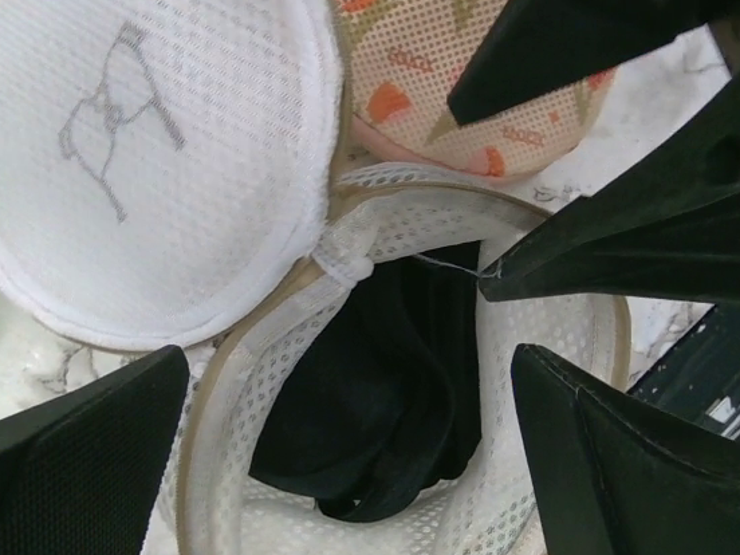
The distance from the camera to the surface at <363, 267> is 7 in.
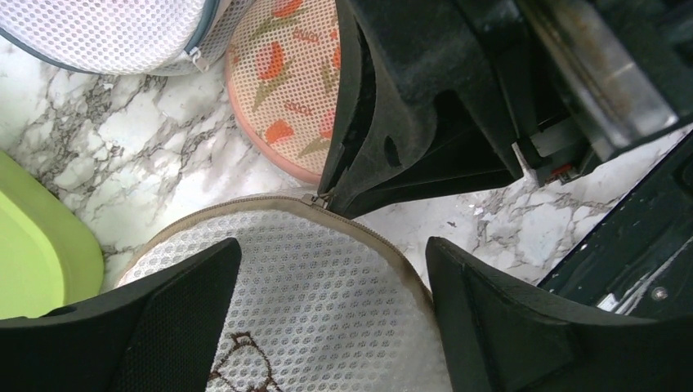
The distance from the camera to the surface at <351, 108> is 4 in.
